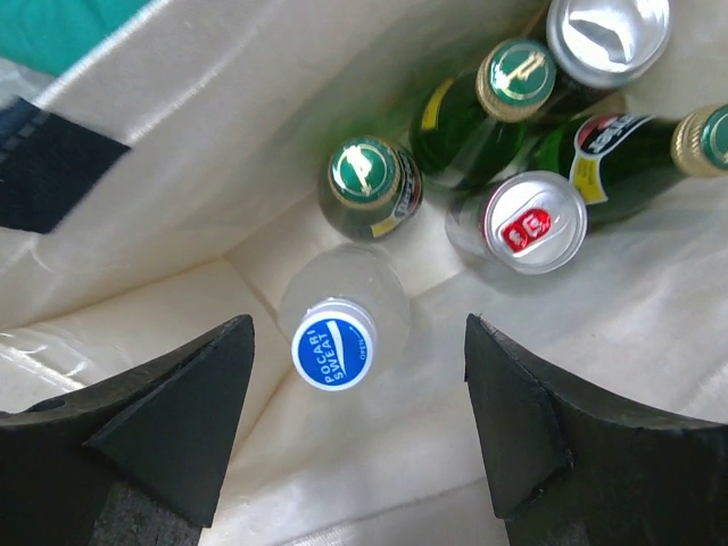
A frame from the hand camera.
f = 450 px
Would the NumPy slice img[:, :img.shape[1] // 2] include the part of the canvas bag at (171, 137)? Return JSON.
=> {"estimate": "yes"}
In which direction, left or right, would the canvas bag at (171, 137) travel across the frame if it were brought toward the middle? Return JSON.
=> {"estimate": "right"}
